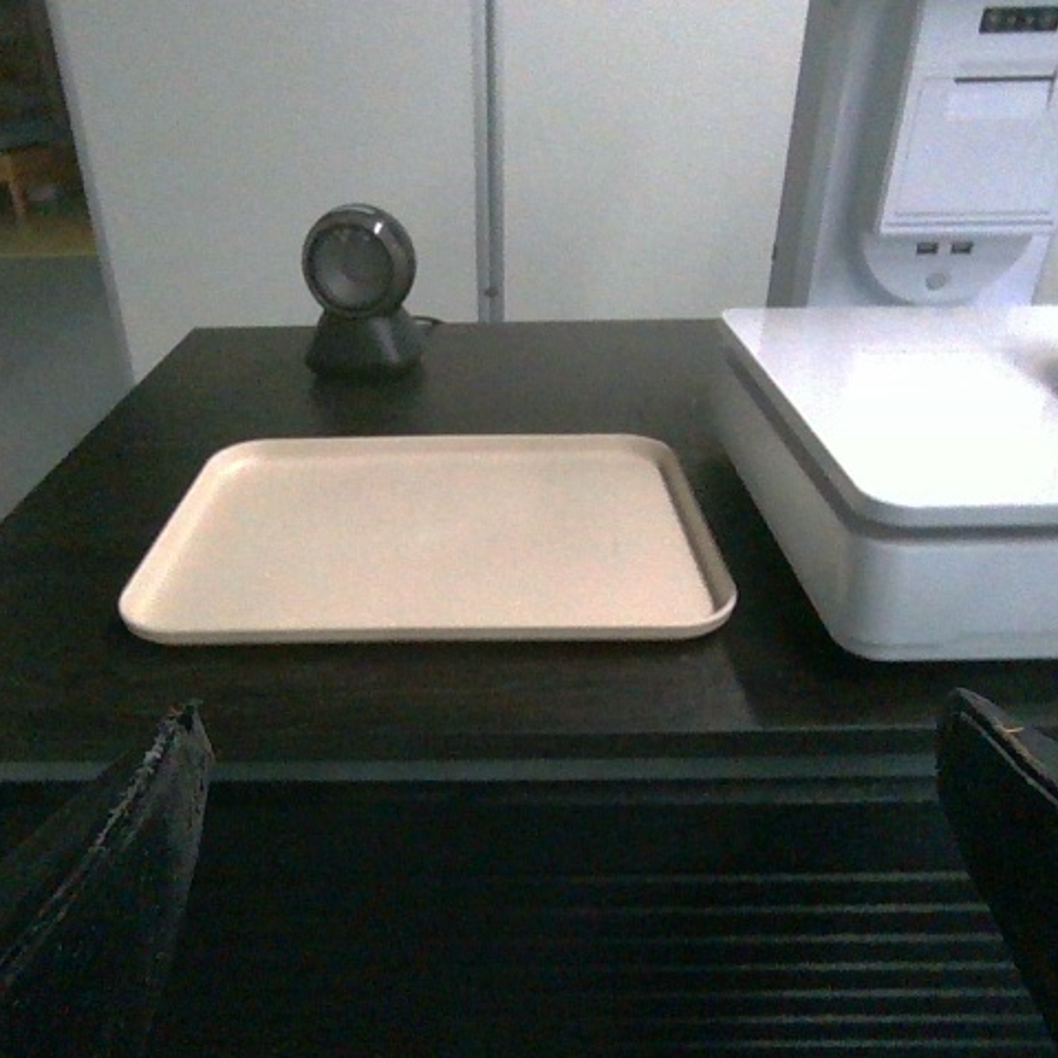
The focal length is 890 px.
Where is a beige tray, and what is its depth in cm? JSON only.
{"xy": [347, 538], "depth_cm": 50.7}
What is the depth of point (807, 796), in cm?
36.8
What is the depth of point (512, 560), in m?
0.48
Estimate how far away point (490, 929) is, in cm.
39.7
